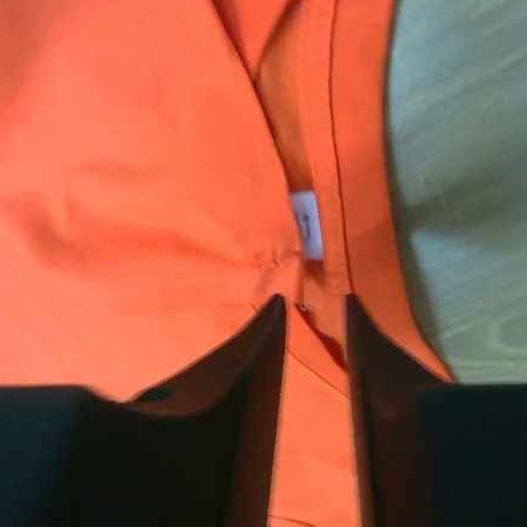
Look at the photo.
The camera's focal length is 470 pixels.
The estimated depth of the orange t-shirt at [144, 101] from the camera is 17.7 cm.
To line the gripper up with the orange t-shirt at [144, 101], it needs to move 6.5 cm to the left.
